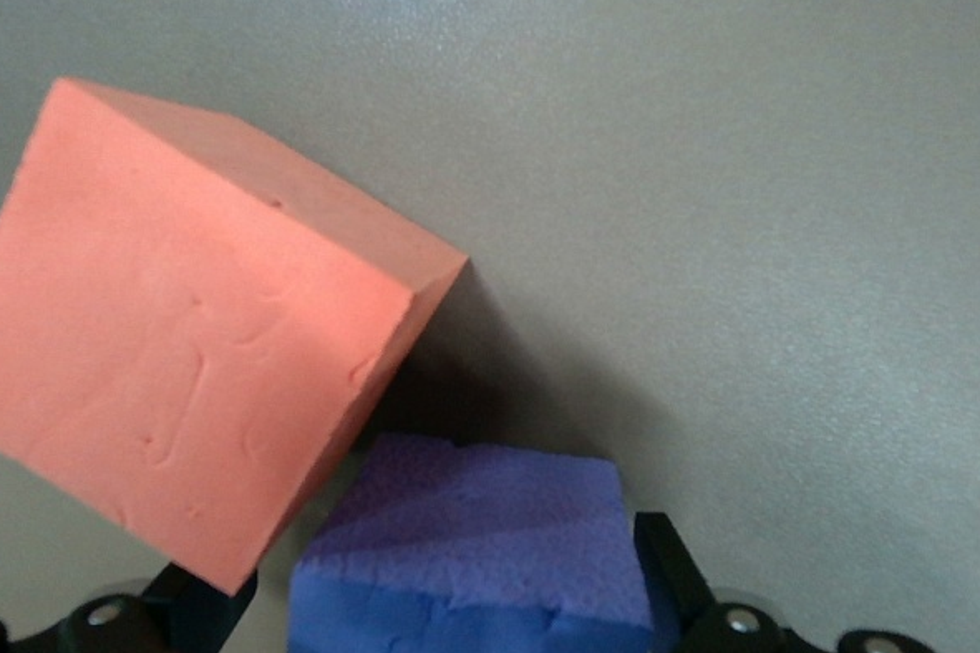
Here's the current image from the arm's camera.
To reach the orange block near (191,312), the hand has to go left.
